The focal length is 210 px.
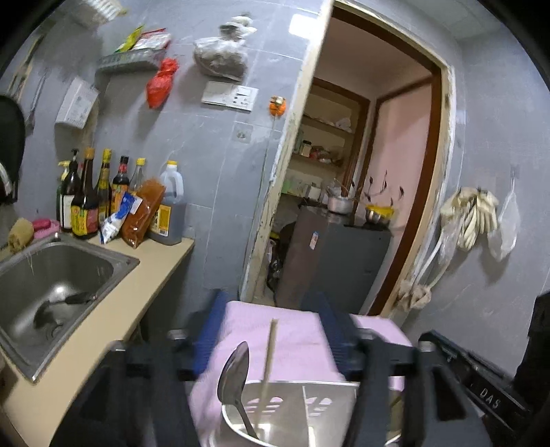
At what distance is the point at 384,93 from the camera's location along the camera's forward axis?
1.418 m

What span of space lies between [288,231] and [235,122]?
119.4cm

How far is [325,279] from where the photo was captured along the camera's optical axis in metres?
1.205

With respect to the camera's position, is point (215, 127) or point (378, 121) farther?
point (378, 121)

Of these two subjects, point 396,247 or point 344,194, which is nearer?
point 396,247

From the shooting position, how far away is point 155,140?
0.580 metres

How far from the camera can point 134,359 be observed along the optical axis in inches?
2.41

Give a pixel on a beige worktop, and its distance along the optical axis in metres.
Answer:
(102, 309), 0.273 metres

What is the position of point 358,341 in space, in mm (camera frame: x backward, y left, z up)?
(-78, -37, -44)

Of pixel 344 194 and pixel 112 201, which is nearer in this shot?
pixel 112 201

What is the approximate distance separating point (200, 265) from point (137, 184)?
1.214ft

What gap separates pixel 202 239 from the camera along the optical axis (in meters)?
0.704

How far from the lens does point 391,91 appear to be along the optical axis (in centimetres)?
128.6

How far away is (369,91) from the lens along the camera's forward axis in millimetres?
1589

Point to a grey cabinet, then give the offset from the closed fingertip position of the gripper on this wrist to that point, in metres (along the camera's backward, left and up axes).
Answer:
(329, 261), offset (-1.040, -0.330, -0.087)

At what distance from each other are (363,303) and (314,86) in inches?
77.33

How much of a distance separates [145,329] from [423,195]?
1.432 metres

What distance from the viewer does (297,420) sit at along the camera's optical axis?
0.505 feet

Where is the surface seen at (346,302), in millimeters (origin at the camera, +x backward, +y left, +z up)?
(-1299, -493, -415)

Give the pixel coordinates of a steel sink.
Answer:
(51,275)

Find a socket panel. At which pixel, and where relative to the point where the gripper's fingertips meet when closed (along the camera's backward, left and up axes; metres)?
(229, 97), offset (-0.426, 0.136, 0.490)
